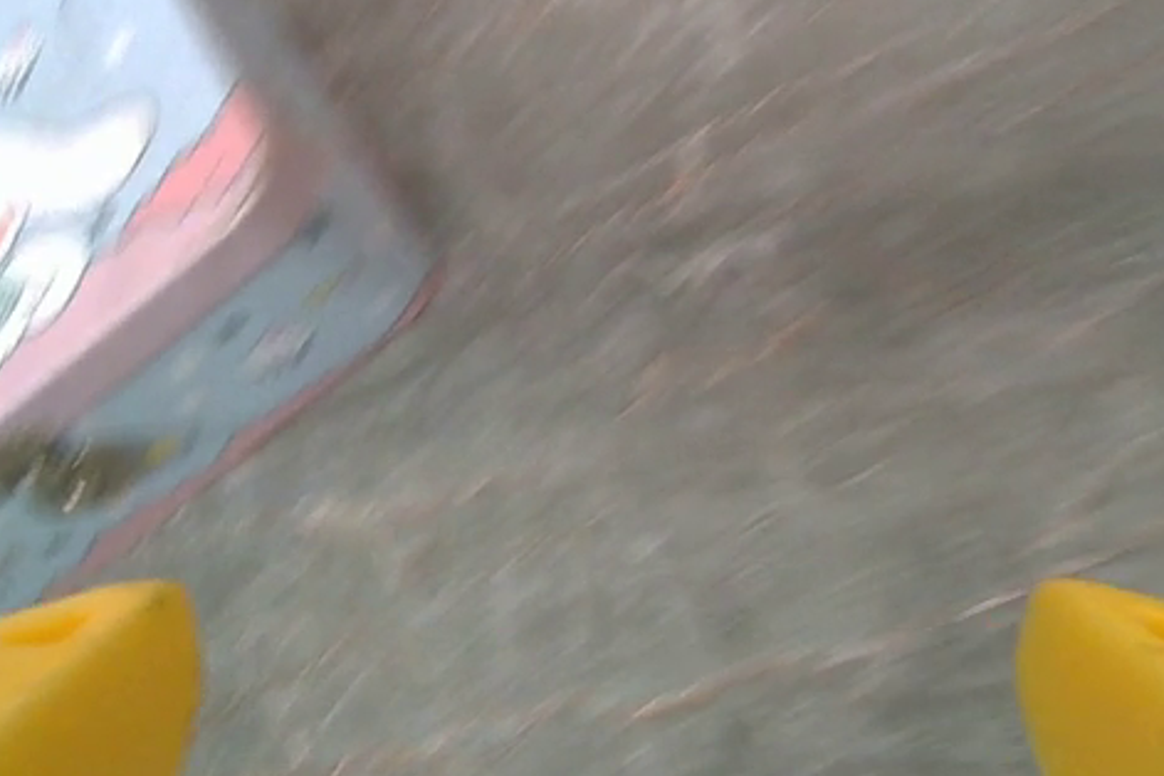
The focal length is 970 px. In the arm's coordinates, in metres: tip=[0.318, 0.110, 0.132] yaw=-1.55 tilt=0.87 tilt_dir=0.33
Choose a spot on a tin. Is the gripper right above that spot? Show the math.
Tin: pixel (30, 300)
Where the gripper would land: (805, 628)
Offset right in the picture ~ -0.139 m
Offset up in the picture ~ 0.062 m
Picture right, in the arm's axes = (cos(yaw), sin(yaw)) = (cos(-1.55), sin(-1.55)) = (0.021, -1.000)
Picture up, in the arm's axes = (-sin(yaw), cos(yaw)) = (1.000, 0.021)
Move = offset right * picture right + offset up * picture up = -0.139 * (0.021, -1.000) + 0.062 * (1.000, 0.021) = (0.059, 0.140) m
New position = tip + move = (0.318, 0.110) + (0.059, 0.140) = (0.377, 0.250) m
Length of the move = sqrt(0.059**2 + 0.140**2) = 0.152 m
Lined up (within 0.02 m)? 0.152 >= 0.02, so no
